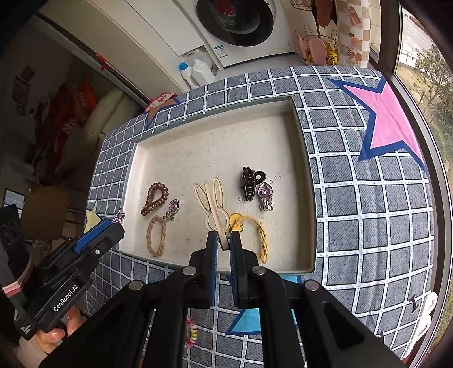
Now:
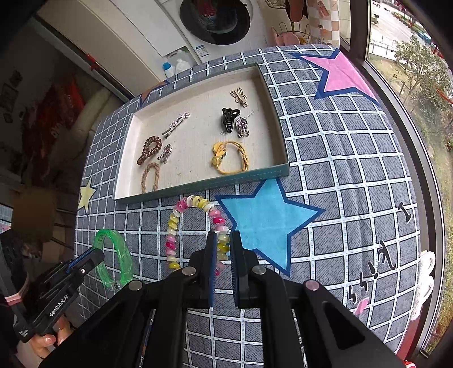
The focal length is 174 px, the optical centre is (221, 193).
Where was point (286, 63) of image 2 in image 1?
[325, 95]
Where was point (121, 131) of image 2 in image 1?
[126, 157]
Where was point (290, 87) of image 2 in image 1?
[331, 137]
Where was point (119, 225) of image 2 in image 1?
[125, 269]
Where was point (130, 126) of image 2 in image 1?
[134, 158]
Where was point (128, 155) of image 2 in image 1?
[132, 195]
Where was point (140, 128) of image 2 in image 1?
[145, 160]
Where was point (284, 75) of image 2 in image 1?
[323, 114]
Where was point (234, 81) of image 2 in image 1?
[259, 116]
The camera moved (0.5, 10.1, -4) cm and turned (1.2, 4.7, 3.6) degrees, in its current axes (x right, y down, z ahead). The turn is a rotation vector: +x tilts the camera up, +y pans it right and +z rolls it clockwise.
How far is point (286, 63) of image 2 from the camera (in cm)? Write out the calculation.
Same point in image 1: (325, 95)
Lens distortion: too large to triangulate
Depth: about 25.6 cm
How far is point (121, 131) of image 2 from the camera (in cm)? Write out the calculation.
Same point in image 1: (126, 157)
Lens distortion: too large to triangulate
Depth: about 38.6 cm
